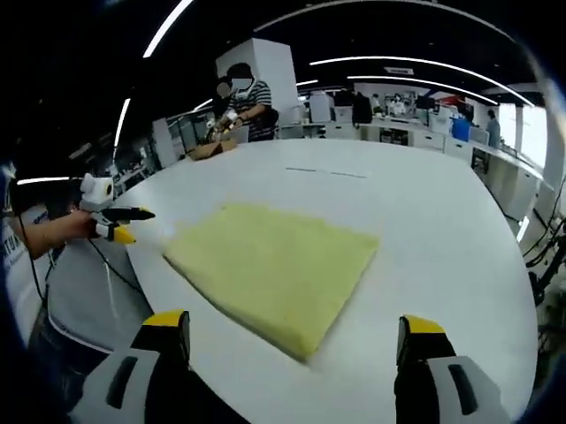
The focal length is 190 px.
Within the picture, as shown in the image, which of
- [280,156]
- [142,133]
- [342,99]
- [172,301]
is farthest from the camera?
[142,133]

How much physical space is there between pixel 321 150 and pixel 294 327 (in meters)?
0.81

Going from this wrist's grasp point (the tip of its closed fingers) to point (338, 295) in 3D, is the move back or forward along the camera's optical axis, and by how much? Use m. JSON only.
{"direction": "forward", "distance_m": 0.075}

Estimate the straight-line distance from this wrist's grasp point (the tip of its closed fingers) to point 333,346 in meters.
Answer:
0.07

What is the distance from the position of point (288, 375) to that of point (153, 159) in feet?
19.83

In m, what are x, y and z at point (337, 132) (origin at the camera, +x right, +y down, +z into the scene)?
(0.632, -1.301, 2.232)

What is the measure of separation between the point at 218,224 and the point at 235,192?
0.620ft

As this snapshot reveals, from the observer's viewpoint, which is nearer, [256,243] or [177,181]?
[256,243]

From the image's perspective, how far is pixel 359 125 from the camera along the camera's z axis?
6.871 feet

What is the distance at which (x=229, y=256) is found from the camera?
292mm

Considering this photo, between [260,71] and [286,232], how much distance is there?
10.480ft

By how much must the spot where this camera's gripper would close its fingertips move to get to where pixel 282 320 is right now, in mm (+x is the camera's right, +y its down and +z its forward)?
(-20, 46, 61)

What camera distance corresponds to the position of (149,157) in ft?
13.25

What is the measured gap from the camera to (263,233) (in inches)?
12.98

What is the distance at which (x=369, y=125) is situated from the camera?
2.01 meters

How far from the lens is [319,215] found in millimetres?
360

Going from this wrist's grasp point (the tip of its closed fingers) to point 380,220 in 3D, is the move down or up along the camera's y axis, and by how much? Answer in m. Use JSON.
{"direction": "up", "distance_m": 0.070}

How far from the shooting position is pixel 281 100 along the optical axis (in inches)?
105.79

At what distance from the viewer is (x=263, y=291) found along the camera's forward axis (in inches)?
8.89

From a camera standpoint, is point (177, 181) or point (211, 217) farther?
point (177, 181)

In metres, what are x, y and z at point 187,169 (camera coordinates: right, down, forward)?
(-0.689, -0.396, 1.070)

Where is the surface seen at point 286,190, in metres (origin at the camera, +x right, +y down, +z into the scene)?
(-0.011, -0.101, 0.490)

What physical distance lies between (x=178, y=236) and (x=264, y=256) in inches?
9.35

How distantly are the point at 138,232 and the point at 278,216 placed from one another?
45.7 centimetres

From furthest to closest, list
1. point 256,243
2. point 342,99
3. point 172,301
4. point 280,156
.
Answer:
point 342,99
point 280,156
point 256,243
point 172,301

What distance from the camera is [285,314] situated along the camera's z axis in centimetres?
19.5

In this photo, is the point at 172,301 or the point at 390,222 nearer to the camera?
the point at 172,301
